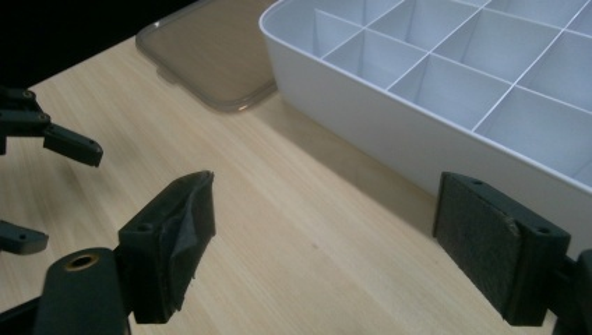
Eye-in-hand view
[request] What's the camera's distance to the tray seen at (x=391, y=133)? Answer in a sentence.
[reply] From the viewpoint of this photo, the tray seen at (x=391, y=133) is 0.198 m away.
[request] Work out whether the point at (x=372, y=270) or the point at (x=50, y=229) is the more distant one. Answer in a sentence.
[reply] When the point at (x=372, y=270) and the point at (x=50, y=229) are compared by camera distance, the farther is the point at (x=50, y=229).
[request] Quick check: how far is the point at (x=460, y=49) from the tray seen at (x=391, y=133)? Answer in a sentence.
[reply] The vector from the point at (x=460, y=49) to the tray seen at (x=391, y=133) has a length of 0.141 m.
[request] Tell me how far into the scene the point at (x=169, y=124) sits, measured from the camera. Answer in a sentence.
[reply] From the lens, the point at (x=169, y=124) is about 0.298 m away.
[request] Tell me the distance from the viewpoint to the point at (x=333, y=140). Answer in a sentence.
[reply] The camera is separated from the point at (x=333, y=140) by 0.261 m.
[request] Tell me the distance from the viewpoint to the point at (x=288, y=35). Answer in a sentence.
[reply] The range from the camera to the point at (x=288, y=35) is 0.278 m.
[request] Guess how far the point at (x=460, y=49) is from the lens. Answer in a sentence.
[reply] Measured from the camera, the point at (x=460, y=49) is 0.271 m away.
